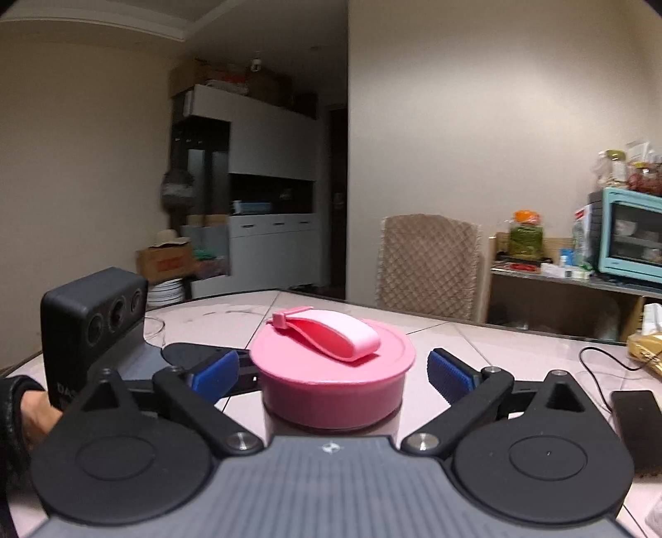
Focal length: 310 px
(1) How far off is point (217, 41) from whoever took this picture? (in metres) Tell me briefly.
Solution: The depth is 1.695 m.
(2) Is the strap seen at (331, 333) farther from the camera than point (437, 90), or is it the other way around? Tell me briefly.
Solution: Point (437, 90) sits farther back.
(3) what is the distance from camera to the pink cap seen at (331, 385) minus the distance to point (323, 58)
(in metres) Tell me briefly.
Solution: Looks like -2.015 m.
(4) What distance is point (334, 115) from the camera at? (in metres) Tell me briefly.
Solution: I'd estimate 3.006 m.
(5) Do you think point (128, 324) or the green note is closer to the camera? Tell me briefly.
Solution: I don't see any green note in this image.
